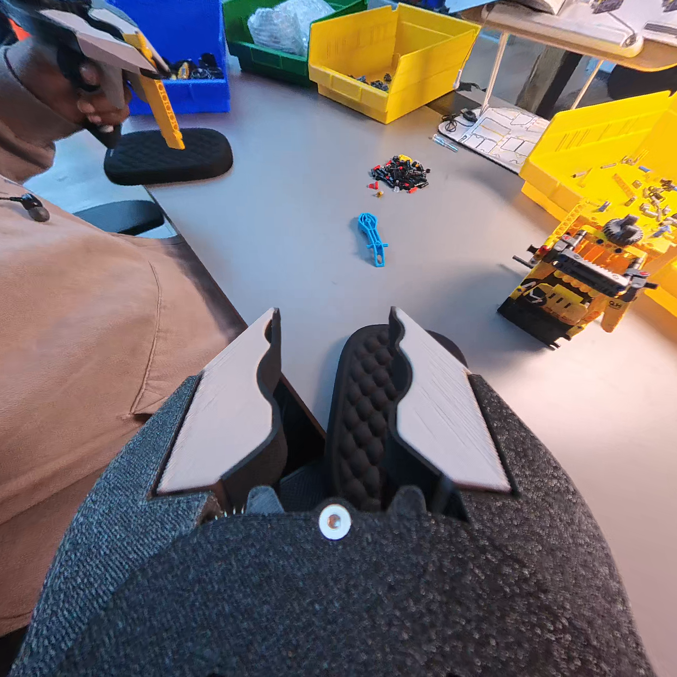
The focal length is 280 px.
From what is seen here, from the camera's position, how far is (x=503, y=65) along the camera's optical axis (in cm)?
271.8

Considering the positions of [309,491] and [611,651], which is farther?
[309,491]

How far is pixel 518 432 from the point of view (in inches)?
2.88

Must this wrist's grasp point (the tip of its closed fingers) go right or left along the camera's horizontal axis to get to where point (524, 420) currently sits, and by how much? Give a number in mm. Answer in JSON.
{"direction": "right", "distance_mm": 174}

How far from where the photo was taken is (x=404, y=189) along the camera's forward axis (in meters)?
0.449

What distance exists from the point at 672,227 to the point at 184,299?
2.213 ft

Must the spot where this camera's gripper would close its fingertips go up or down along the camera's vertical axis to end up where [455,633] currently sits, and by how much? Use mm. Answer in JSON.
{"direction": "down", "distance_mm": 56}

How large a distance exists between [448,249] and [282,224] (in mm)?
229

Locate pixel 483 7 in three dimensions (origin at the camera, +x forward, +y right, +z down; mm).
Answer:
(424, 216, -494)

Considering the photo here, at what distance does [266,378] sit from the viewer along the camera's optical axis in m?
0.098

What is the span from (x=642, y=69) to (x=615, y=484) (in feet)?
1.682

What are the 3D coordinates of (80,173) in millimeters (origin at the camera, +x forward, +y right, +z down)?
(1536, -1395, -891)

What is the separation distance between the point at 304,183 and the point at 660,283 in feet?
1.550

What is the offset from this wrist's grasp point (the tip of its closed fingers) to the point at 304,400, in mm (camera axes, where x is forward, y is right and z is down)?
(112, -32, 72)

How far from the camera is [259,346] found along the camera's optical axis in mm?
104

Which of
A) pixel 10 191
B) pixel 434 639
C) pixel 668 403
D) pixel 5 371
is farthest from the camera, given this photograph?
pixel 668 403

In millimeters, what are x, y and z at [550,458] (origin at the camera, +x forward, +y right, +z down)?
(67, 50, 28)

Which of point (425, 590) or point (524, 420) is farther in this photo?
point (524, 420)

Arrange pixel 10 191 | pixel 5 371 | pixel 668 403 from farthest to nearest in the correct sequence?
pixel 668 403, pixel 10 191, pixel 5 371

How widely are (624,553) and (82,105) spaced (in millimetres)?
651

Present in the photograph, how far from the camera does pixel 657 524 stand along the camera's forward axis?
0.226m

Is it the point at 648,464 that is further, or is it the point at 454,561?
the point at 648,464

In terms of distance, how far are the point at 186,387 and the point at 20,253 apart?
213mm

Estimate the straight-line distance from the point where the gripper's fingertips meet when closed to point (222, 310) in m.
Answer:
0.222

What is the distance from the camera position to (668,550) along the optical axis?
8.56 inches

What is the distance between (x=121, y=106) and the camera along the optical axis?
0.296 m

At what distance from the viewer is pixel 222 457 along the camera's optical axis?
0.067 meters
